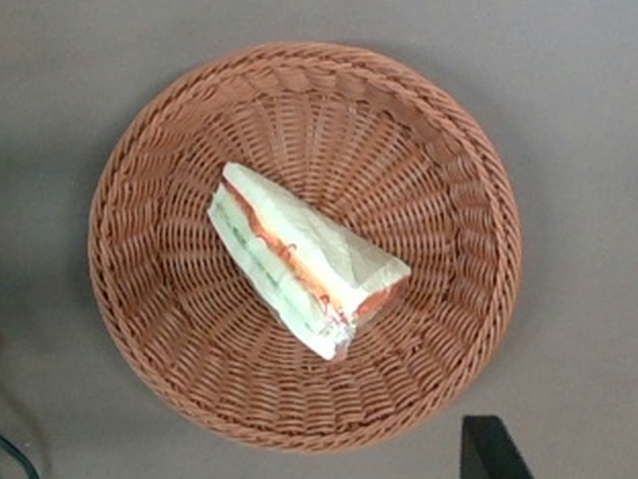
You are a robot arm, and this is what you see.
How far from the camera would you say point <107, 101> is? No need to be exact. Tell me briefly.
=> Depth: 0.57 meters.
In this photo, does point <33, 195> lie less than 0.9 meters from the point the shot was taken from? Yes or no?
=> yes
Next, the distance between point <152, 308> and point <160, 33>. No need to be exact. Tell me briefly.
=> Approximately 0.20 meters.
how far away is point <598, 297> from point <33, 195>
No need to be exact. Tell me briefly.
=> About 0.43 meters apart.
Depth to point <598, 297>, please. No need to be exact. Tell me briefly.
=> 0.60 meters from the camera.
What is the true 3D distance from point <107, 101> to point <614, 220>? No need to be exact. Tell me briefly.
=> Best guess: 0.38 meters.
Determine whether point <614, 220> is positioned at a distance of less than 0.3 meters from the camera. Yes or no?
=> no
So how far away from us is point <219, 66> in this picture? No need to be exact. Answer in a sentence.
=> Its depth is about 0.51 meters.
